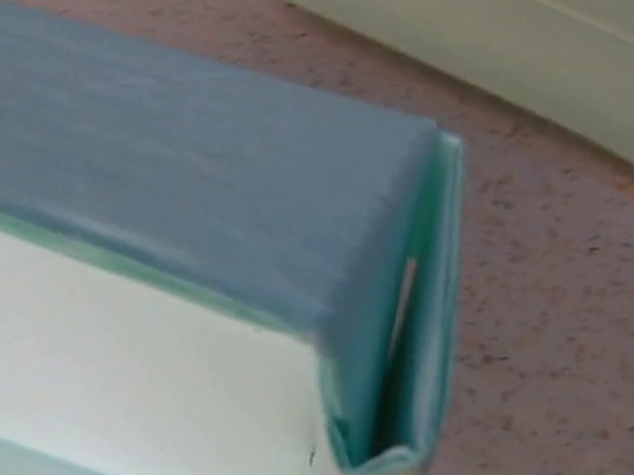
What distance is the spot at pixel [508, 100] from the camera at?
The spot at pixel [508, 100] appears at a camera distance of 24 cm.
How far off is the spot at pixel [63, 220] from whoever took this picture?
The spot at pixel [63, 220] lies at roughly 6 cm from the camera.
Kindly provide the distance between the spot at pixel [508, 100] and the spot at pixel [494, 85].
The straight-line distance between the spot at pixel [508, 100] and the spot at pixel [494, 85] is 1 cm.
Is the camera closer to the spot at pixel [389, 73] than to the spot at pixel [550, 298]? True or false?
false
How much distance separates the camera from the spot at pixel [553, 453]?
From the look of it, the spot at pixel [553, 453] is 19 cm from the camera.
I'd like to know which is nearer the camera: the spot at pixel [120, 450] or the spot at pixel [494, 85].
Of the spot at pixel [120, 450] and the spot at pixel [494, 85], the one in front from the camera's view is the spot at pixel [120, 450].
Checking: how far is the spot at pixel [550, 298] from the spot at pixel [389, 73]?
A string stretched from the spot at pixel [550, 298] to the spot at pixel [389, 73] would measure 10 cm.
